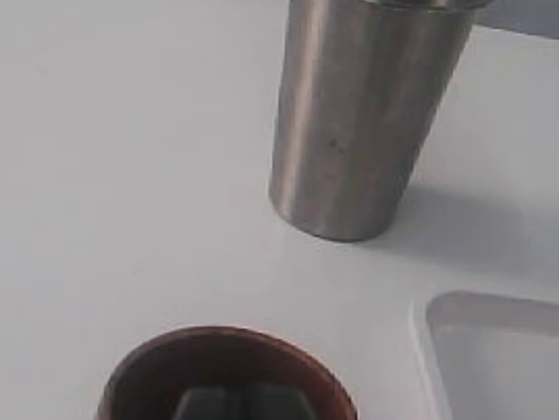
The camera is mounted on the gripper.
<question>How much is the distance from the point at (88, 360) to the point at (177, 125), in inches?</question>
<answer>7.6 in or so.</answer>
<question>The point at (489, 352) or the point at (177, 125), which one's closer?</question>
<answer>The point at (489, 352).</answer>
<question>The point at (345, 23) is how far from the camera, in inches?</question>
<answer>Somewhere near 15.9 in.</answer>
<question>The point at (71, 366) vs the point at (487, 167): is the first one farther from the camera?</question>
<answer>no</answer>
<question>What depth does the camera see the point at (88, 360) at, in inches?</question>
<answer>Approximately 14.9 in.</answer>
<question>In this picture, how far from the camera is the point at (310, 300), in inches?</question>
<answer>Its depth is about 17.2 in.</answer>
